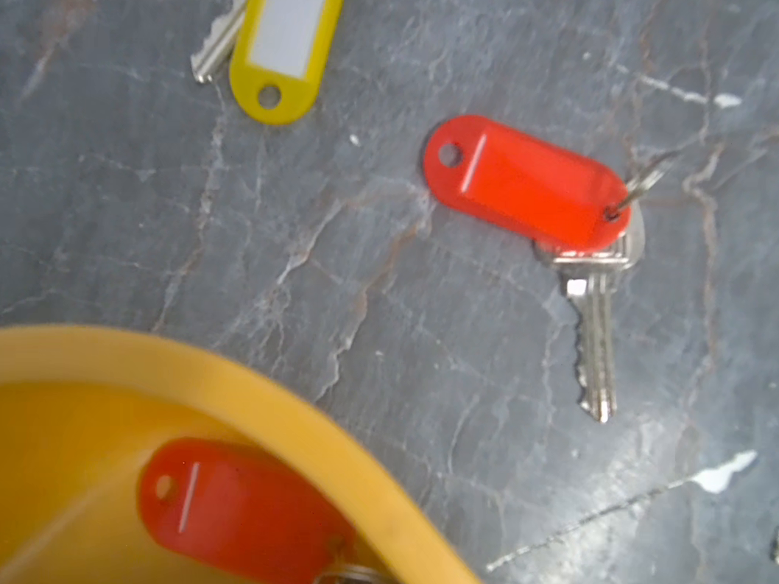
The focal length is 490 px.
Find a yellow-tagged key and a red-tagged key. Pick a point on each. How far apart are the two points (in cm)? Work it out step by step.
Yellow-tagged key: at (294, 7), depth ≈ 12.2 cm
Red-tagged key: at (534, 188), depth ≈ 11.7 cm
Gap across the image ≈ 7.2 cm
Depth gap = 12.2 - 11.7 = 0.5 cm
Distance = √(gap across the image² + depth gap²) = √(7.2² + 0.5²) = 7.2 cm
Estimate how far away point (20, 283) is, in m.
0.12
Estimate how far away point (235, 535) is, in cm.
10.6
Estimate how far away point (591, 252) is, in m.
0.12
